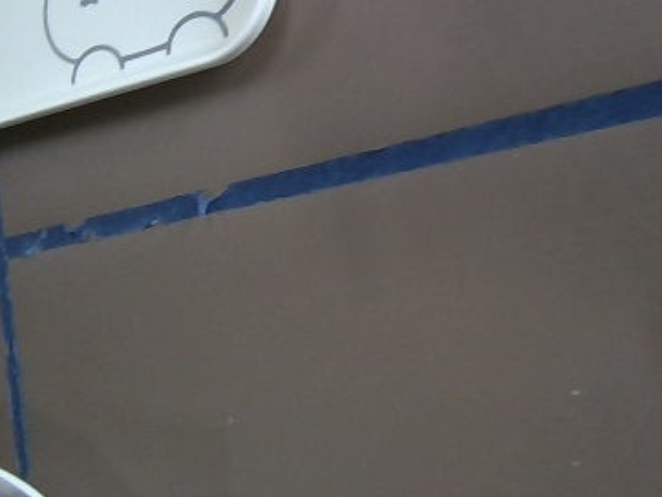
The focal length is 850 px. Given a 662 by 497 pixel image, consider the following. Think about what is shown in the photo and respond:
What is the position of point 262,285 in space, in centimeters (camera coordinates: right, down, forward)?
(-2.5, 1.4, 32.0)

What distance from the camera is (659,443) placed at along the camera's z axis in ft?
0.802

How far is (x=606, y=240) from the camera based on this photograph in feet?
0.816

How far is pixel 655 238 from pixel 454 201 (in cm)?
6.5

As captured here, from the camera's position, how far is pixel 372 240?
0.962 ft

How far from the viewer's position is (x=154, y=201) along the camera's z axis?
349 mm

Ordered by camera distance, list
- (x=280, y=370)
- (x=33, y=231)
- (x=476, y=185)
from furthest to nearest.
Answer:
1. (x=33, y=231)
2. (x=280, y=370)
3. (x=476, y=185)

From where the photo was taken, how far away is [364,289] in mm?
296

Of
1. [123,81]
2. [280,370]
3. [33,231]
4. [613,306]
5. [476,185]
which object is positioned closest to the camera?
[613,306]

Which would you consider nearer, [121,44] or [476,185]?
[476,185]

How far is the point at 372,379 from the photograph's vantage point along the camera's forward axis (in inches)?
11.66

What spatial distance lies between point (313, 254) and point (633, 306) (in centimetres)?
11.4

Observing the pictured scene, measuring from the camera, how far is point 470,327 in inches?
10.82

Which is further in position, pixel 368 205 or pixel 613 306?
pixel 368 205

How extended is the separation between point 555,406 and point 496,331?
29 mm

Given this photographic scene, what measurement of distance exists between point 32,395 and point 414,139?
22.3cm

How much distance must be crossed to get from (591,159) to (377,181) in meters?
0.075

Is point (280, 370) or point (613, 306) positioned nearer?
point (613, 306)

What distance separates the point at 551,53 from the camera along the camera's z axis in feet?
0.836

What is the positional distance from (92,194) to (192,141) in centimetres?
6.1

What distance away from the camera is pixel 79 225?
0.375 m

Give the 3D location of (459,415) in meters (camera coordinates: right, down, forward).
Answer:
(0.042, 0.054, 0.279)

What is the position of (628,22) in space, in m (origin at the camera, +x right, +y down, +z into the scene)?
(0.088, -0.067, 0.241)
